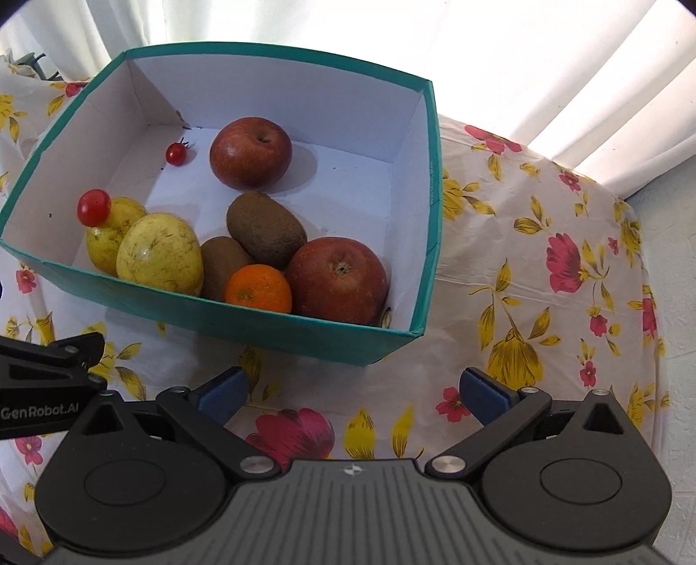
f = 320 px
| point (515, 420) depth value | 2.8 in |
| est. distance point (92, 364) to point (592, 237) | 20.4 in |
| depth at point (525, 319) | 11.0 in |
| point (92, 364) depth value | 4.8 in |
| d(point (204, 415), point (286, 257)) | 6.5 in |
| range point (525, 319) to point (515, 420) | 9.6 in |
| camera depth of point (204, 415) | 2.9 in |
